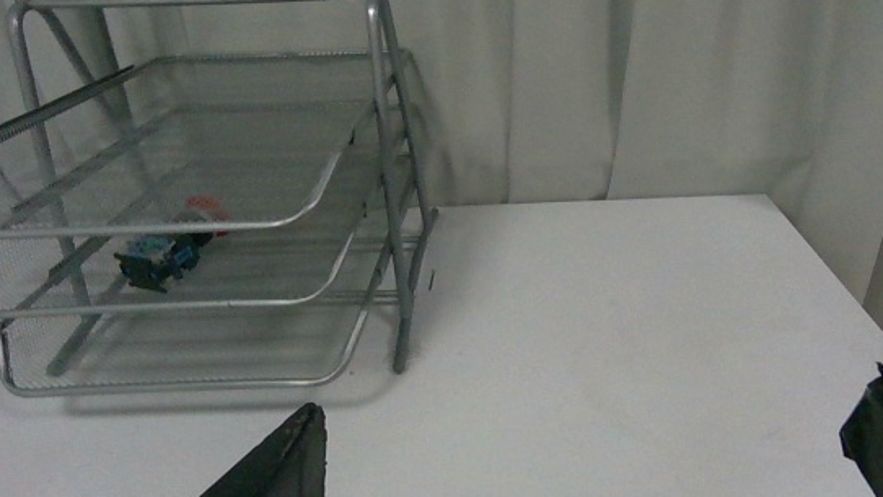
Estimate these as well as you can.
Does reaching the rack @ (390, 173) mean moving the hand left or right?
Left.
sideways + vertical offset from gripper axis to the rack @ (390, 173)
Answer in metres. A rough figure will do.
Left 0.11 m and down 0.13 m.
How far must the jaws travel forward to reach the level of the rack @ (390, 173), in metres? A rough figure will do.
0.40 m.
